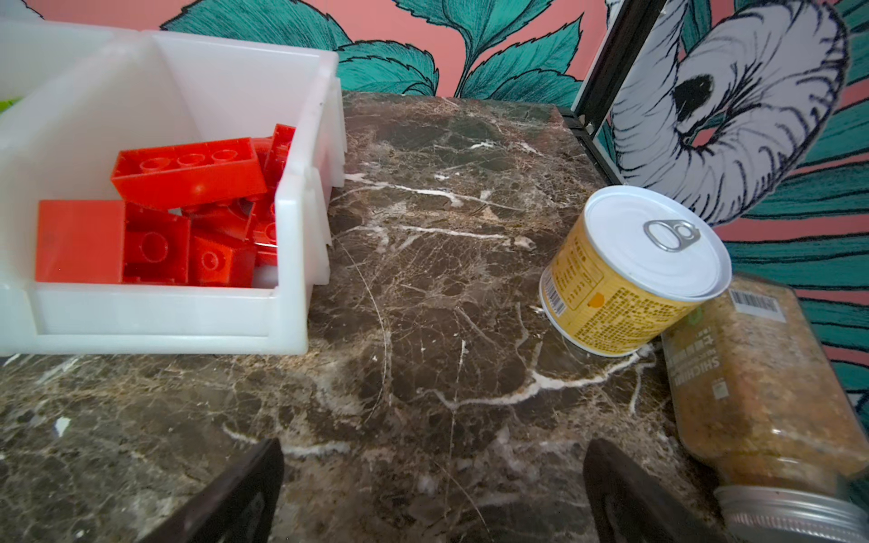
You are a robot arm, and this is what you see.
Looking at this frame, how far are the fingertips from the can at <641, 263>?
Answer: Approximately 13.3 cm
